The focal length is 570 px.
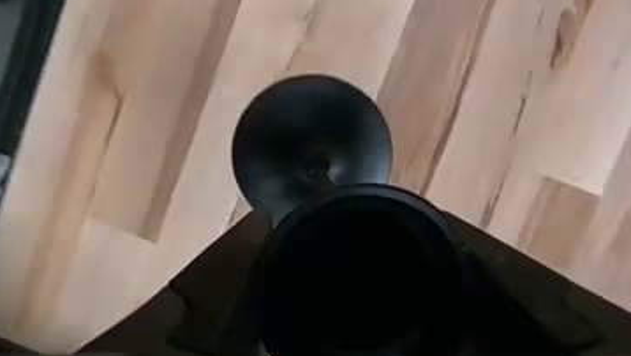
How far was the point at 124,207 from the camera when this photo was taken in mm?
328

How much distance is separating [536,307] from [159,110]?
28.0 cm

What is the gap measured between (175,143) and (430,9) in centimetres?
15.9

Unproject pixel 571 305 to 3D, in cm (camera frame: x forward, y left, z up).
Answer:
(7.0, -3.1, -1.5)

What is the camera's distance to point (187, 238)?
0.33 m

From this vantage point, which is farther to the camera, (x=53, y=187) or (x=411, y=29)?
(x=53, y=187)

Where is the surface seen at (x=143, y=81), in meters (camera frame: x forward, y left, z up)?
(0.317, 0.097, 0.054)

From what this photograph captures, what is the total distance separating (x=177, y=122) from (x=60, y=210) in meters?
0.09

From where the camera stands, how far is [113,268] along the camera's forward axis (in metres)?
0.33

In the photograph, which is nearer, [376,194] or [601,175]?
[376,194]

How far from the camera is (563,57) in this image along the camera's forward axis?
0.30 meters

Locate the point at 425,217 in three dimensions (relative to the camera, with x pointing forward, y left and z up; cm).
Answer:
(8.9, -1.7, -0.6)

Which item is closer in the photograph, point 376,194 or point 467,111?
point 376,194

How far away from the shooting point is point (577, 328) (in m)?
0.07

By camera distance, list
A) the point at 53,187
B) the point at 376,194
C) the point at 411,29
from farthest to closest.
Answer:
1. the point at 53,187
2. the point at 411,29
3. the point at 376,194

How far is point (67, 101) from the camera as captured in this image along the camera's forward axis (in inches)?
12.66

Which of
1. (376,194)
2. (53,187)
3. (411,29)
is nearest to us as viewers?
(376,194)

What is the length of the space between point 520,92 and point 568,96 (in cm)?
2.5

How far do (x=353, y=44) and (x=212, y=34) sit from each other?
0.257 ft

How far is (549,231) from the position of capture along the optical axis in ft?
1.04

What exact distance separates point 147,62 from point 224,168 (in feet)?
0.24

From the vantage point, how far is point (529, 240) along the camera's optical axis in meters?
0.32

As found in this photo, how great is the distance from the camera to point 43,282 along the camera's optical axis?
1.106 feet
